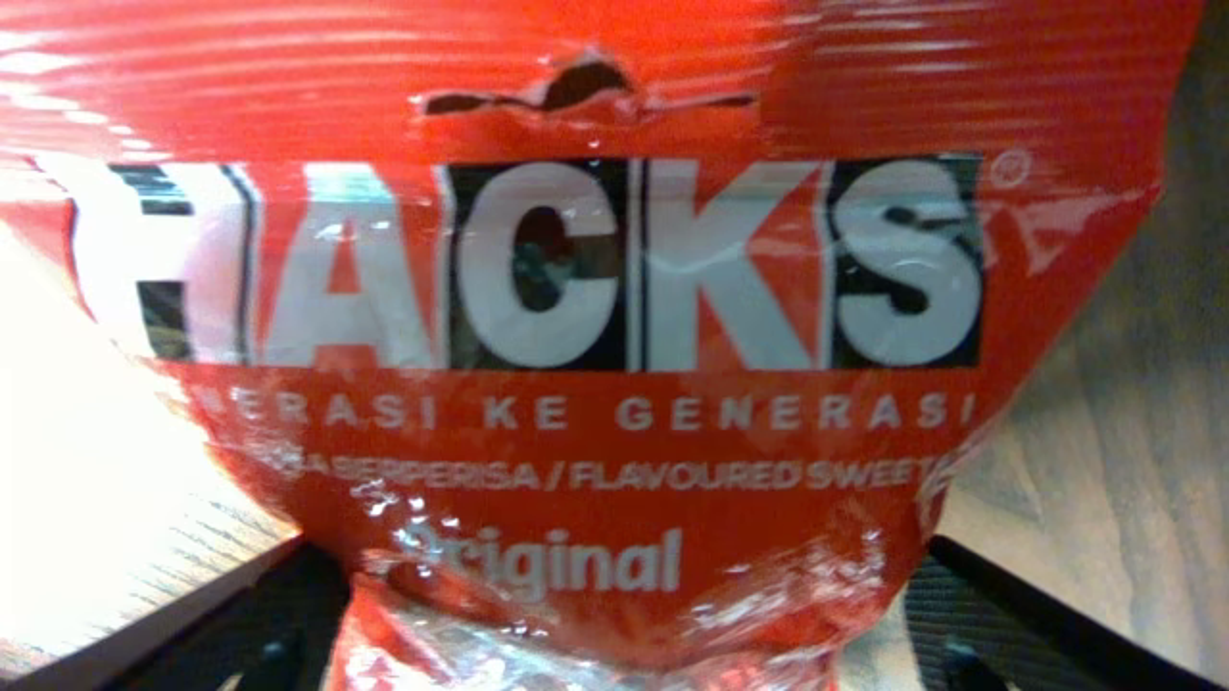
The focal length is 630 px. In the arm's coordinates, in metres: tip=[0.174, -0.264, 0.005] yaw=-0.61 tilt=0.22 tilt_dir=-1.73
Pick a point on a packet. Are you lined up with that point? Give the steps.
Packet: pixel (590, 285)
Where the gripper would land: (605, 474)
Gap right in the picture ~ -0.003 m
Gap up in the picture ~ 0.055 m
Picture right, in the arm's axes = (cos(yaw), sin(yaw)) = (cos(-0.61), sin(-0.61)) = (0.820, -0.573)
Picture up, in the arm's axes = (-sin(yaw), cos(yaw)) = (0.573, 0.820)
Move = gap right * picture right + gap up * picture up = -0.003 * (0.820, -0.573) + 0.055 * (0.573, 0.820) = (0.029, 0.047) m
New position = tip + move = (0.174, -0.264) + (0.029, 0.047) = (0.203, -0.217) m
Distance to move = sqrt(0.029**2 + 0.047**2) = 0.055 m
Lined up (within 0.02 m)? 0.055 >= 0.02, so no
